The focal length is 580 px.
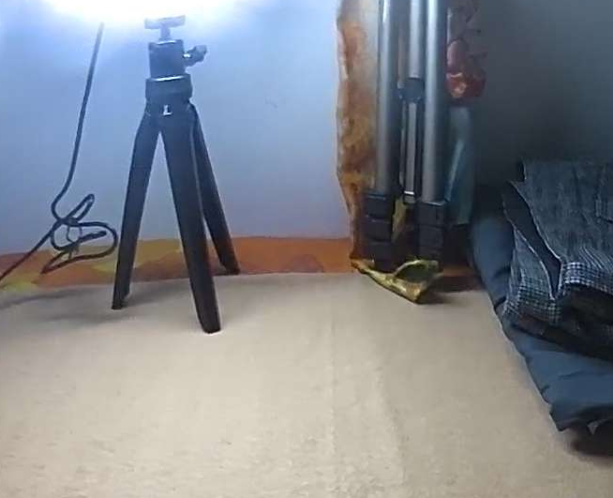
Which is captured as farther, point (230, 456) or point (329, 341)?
point (329, 341)

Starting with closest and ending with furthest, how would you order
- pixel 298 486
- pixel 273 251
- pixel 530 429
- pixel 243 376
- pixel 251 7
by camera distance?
pixel 298 486 → pixel 530 429 → pixel 243 376 → pixel 251 7 → pixel 273 251

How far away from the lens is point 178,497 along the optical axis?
26.2 centimetres

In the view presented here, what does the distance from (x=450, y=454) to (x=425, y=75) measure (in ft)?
0.90

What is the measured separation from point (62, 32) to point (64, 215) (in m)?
0.17

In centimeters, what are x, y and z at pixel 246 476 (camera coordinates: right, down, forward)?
(-3.2, 11.7, 27.6)

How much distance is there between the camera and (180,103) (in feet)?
1.21

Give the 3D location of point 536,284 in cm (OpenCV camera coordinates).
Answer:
(14.0, 1.8, 32.7)

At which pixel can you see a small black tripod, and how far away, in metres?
(188, 190), 0.379 metres

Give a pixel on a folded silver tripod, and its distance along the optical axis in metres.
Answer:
(409, 92), 0.423 metres

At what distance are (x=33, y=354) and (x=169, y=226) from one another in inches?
7.67

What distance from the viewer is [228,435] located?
304 mm

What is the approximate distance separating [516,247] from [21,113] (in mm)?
438

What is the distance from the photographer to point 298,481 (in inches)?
10.82

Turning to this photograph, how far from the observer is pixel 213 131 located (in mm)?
490

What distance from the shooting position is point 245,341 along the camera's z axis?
385mm

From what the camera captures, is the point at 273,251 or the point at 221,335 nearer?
the point at 221,335

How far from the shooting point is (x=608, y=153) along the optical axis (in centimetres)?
50.5

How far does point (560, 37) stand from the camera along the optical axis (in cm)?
45.8
